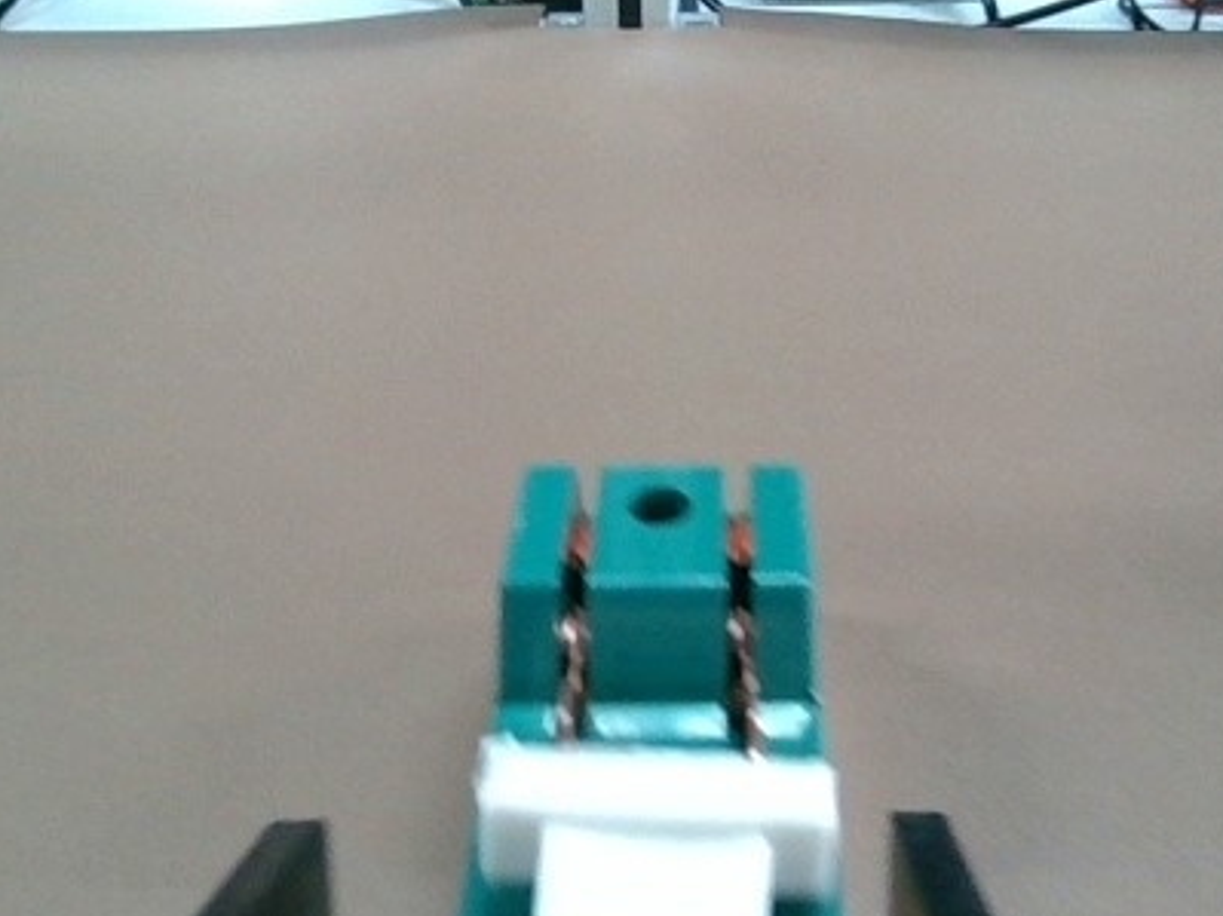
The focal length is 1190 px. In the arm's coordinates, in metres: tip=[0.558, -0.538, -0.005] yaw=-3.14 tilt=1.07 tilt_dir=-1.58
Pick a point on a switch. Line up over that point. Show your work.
Switch: pixel (654, 598)
Spot straight below the gripper: (612, 860)
Error right in the picture ≈ 0.006 m
Error up in the picture ≈ 0.007 m
Picture right, in the arm's axes = (cos(yaw), sin(yaw)) = (cos(-3.14), sin(-3.14)) = (-1.000, -0.002)
Picture up, in the arm's axes = (-sin(yaw), cos(yaw)) = (0.002, -1.000)
Move = error right × picture right + error up × picture up = 0.006 × (-1.000, -0.002) + 0.007 × (0.002, -1.000) = (-0.006, -0.007) m
New position = tip + move = (0.558, -0.538) + (-0.006, -0.007) = (0.552, -0.545) m
Distance to move = √((-0.006)² + (-0.007)²) = 0.009 m
Lined up already (within 0.02 m)? 0.009 < 0.02, so yes
